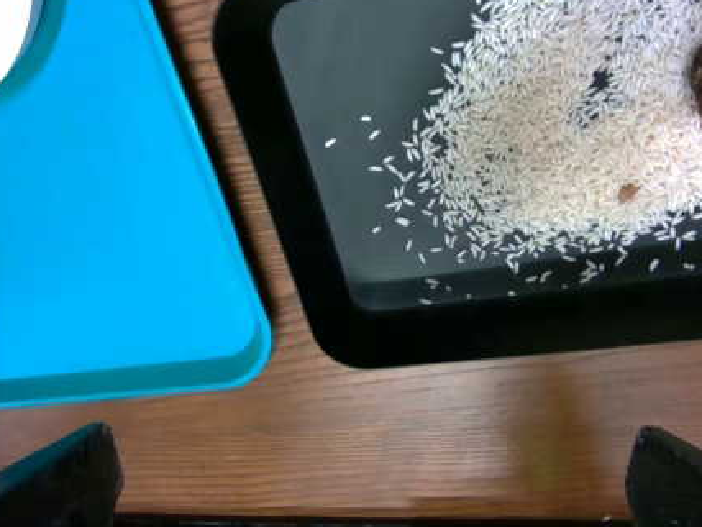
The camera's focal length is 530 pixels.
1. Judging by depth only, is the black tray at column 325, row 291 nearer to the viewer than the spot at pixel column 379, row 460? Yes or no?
yes
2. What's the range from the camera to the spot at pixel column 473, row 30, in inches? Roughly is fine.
9 in
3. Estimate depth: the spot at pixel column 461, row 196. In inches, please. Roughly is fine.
10 in
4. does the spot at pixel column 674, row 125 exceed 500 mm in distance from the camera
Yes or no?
no
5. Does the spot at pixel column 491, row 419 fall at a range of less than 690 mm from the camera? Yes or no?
yes
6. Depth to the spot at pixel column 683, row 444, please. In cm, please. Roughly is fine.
8 cm
